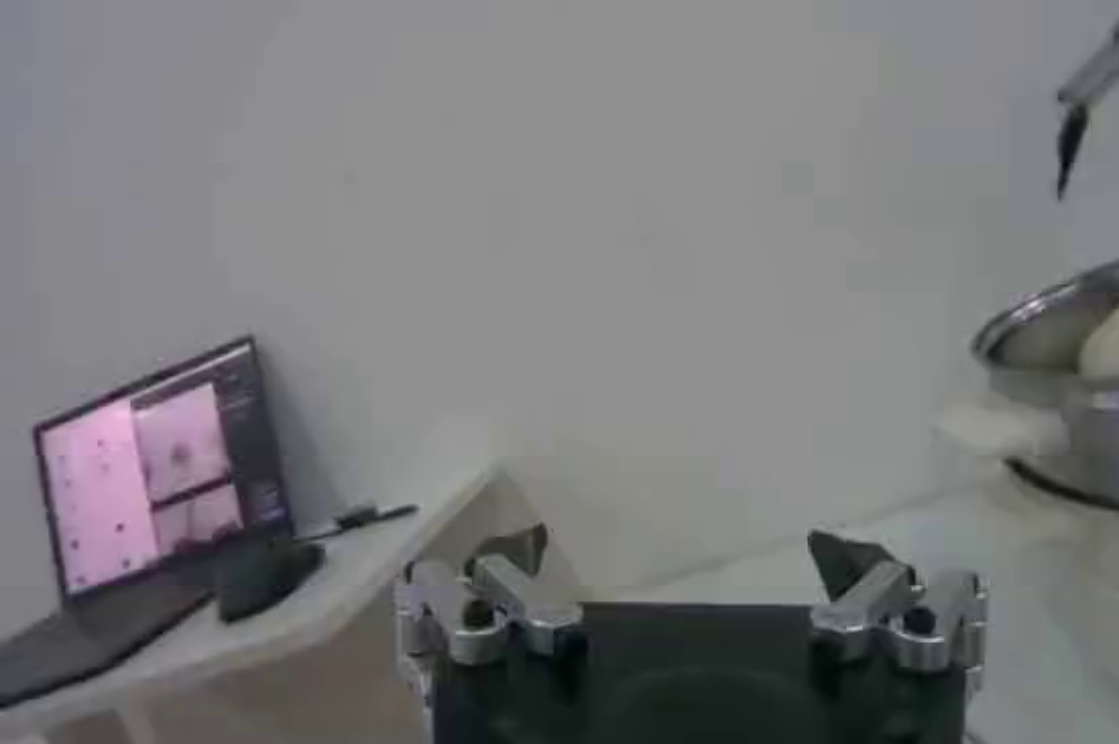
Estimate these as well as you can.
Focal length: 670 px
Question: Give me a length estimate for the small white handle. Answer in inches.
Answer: Around 3.1 inches long.

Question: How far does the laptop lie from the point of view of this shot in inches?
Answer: That's 33.4 inches.

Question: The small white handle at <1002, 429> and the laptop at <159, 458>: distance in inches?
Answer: They're about 37.5 inches apart.

